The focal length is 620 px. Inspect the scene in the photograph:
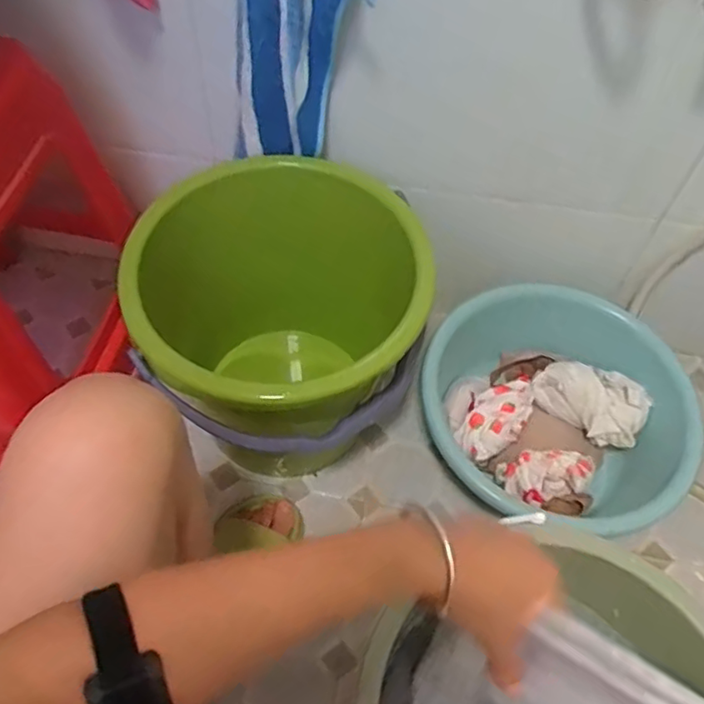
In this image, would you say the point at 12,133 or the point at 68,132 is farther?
the point at 68,132

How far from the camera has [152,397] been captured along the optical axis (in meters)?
0.375

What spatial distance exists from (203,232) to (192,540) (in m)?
0.417

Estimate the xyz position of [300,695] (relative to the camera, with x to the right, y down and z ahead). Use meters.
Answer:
(-0.061, 0.398, 0.718)

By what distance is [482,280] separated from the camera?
2.979 feet

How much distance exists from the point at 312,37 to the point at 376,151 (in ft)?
0.595

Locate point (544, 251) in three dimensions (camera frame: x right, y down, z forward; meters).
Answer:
(0.270, -0.143, 0.883)

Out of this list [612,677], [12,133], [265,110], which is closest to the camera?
[612,677]

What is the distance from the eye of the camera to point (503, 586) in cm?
39.5

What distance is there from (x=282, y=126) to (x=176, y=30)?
15.4cm

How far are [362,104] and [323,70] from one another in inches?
3.03

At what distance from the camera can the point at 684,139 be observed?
71.0cm

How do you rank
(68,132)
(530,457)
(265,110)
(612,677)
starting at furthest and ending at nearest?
(530,457), (265,110), (68,132), (612,677)

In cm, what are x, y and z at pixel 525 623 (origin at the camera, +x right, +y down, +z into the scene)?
(10.7, 16.9, 39.1)

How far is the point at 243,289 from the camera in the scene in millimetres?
879

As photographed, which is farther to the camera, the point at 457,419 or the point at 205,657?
the point at 457,419

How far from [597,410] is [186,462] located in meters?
0.604

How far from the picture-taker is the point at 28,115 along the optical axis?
566 millimetres

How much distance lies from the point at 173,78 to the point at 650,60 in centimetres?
52.9

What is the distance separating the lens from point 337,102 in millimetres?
741

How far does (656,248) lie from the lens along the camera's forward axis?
32.76 inches

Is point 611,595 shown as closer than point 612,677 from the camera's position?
No

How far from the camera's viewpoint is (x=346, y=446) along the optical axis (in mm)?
896
